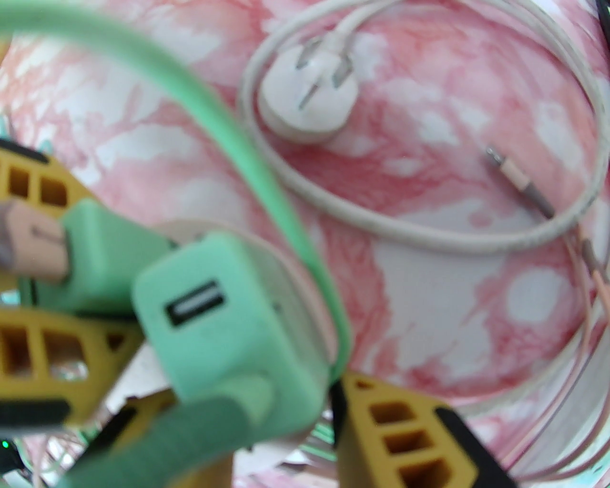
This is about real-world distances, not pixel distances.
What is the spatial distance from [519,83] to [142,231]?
0.525 feet

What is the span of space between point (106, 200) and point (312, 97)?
0.123 m

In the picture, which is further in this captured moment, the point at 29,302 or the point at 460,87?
the point at 460,87

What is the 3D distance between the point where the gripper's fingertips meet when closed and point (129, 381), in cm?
6.5

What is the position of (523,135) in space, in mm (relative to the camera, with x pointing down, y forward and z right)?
(-41, 100, 101)

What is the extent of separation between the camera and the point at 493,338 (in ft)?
0.331

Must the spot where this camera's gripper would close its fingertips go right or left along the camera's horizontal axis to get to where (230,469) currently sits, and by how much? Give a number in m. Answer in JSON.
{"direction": "left", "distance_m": 0.018}

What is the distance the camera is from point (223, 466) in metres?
0.062

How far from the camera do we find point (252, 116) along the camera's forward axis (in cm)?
12.8

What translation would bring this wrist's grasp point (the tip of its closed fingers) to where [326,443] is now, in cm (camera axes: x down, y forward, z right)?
(4.6, 2.7, 1.6)

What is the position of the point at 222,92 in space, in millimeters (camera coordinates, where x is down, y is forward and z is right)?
(-65, 137, -30)

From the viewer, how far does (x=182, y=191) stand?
14.0 cm

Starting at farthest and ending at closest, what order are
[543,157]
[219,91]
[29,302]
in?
[219,91] > [543,157] > [29,302]

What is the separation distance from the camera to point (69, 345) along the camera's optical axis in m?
0.055

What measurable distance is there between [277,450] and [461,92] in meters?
0.154

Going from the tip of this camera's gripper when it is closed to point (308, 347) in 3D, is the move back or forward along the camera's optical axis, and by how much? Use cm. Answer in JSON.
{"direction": "back", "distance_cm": 2.9}

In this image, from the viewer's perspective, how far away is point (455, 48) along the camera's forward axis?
0.355 feet

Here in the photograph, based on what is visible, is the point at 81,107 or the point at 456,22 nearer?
the point at 456,22

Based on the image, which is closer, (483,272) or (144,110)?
(483,272)

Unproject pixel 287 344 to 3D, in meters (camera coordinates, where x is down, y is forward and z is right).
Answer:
(0.019, 0.051, 0.000)

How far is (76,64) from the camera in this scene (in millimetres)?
177

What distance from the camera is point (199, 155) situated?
139 mm

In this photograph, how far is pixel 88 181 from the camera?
160 mm

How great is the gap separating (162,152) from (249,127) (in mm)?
48

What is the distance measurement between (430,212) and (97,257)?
0.108 metres

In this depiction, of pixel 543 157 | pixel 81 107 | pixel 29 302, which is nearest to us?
pixel 29 302

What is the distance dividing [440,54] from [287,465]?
0.202 meters
